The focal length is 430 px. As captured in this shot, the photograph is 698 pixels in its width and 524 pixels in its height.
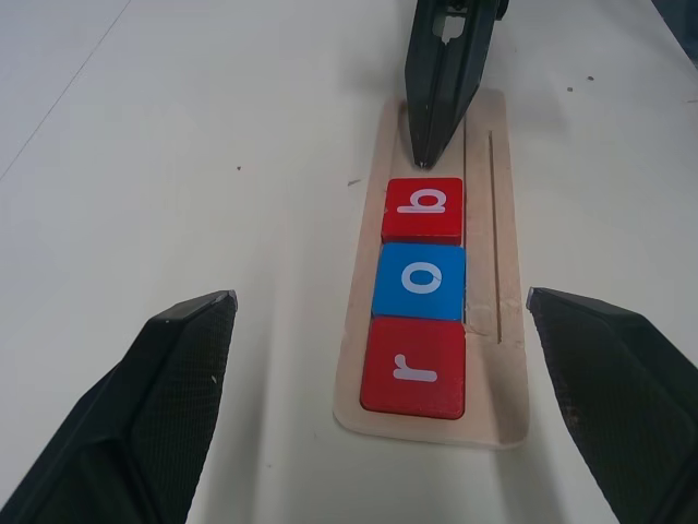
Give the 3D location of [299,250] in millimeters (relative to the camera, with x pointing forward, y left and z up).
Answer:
(185, 22, 6)

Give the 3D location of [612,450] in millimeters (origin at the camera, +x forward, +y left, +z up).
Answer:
(73, -45, -32)

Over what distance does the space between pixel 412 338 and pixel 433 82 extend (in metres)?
0.107

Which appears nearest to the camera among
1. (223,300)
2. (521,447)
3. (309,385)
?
(223,300)

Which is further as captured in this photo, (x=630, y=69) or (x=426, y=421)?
(x=630, y=69)

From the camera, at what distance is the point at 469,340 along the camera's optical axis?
14.2 centimetres

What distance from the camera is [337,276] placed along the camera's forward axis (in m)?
0.174

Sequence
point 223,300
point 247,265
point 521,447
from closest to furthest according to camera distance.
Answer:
point 223,300
point 521,447
point 247,265

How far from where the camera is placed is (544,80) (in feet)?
0.720

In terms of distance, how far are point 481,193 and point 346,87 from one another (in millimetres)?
116

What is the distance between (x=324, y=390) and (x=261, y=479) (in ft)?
0.111

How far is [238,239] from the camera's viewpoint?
0.643ft

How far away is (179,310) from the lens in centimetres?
8.4

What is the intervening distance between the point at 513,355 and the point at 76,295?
0.188 meters

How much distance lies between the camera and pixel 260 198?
20.9 cm

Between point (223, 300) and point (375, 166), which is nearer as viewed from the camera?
point (223, 300)

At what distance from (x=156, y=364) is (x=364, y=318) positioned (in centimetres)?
9.3

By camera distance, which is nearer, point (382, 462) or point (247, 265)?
point (382, 462)

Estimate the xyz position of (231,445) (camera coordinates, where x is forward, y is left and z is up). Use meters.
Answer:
(0.143, 0.039, -0.061)

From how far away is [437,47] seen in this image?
0.561 ft

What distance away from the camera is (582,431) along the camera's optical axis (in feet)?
0.267

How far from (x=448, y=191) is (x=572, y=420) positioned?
0.108 metres

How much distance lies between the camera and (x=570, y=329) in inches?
3.40
